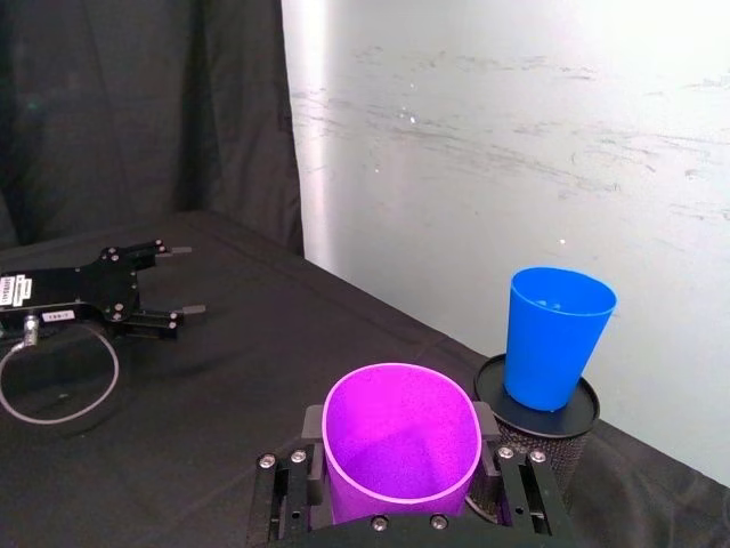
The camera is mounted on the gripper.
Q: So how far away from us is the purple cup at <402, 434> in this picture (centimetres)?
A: 17.0 cm or so.
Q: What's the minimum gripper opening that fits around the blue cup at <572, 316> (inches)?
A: Somewhere near 2.0 in.
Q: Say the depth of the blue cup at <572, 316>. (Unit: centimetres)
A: It's 25.4 cm away.
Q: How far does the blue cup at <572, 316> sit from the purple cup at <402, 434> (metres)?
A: Just about 0.138 m.
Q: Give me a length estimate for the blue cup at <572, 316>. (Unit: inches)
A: Approximately 3.7 in.
